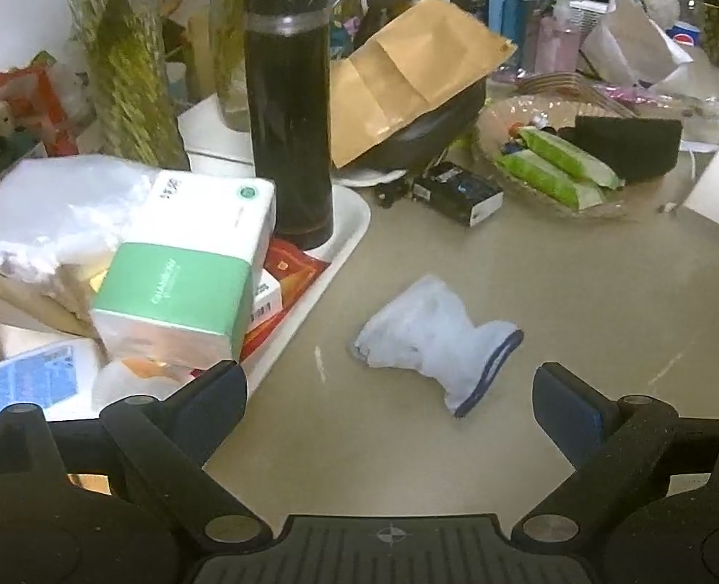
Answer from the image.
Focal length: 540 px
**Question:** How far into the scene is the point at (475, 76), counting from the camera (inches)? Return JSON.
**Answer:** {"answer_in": 16.9}

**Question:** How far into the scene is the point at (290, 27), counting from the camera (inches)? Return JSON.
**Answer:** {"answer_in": 12.5}

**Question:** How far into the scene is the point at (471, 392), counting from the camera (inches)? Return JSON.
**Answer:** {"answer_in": 12.2}

